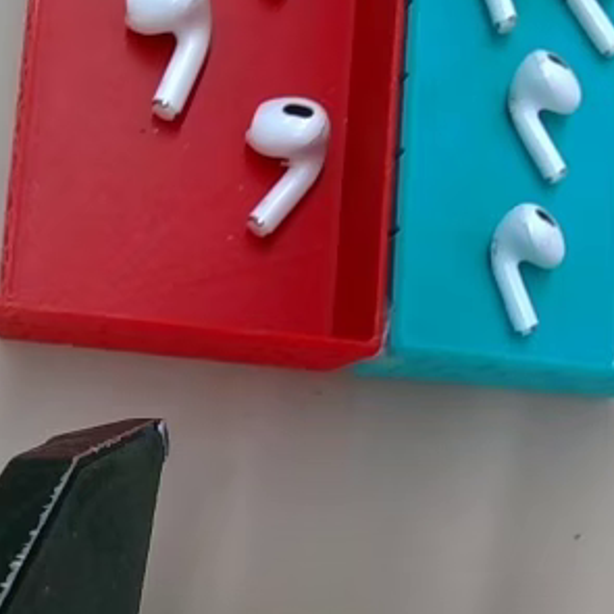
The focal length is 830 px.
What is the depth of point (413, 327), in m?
0.183
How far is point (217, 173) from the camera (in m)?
0.174
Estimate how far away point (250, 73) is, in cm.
17.8
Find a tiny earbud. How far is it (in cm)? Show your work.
Location: (548, 84)
Edges: (532, 157), (555, 55)
Span in the image = sqrt((555 - 532)**2 + (157 - 55)**2) = 105 px
Real span ~ 2.3 cm
Distance from the camera = focal length * real span / span in the image = 830 * 2.3 / 105 = 18.2 cm
